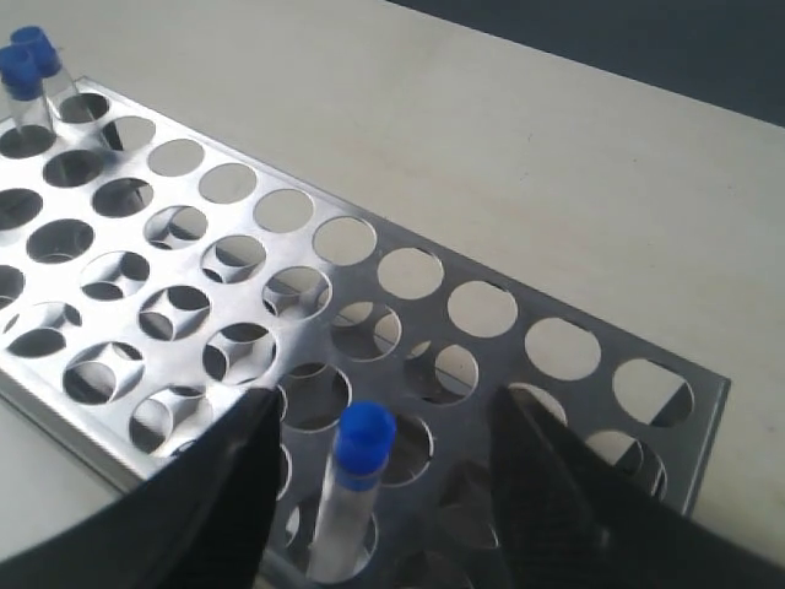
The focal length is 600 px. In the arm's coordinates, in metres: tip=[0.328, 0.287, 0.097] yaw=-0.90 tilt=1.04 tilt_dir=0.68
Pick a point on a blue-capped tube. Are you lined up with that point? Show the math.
Blue-capped tube: at (328, 549)
Going straight down, the gripper lands at: (385, 493)
Error right in the image ~ -0.013 m
Error up in the image ~ -0.014 m
Image right, in the arm's axes = (cos(yaw), sin(yaw)) = (cos(-0.90), sin(-0.90)) = (0.622, -0.783)
Image up, in the arm's axes = (-sin(yaw), cos(yaw)) = (0.783, 0.622)
Move = error right * image right + error up * image up = -0.013 * (0.622, -0.783) + (-0.014) * (0.783, 0.622) = (-0.019, 0.001) m
Goal = tip + move = (0.328, 0.287) + (-0.019, 0.001) = (0.309, 0.288) m
Distance to move = sqrt((-0.019)**2 + 0.001**2) = 0.019 m
Lined up (within 0.02 m)? 0.019 < 0.02, so yes
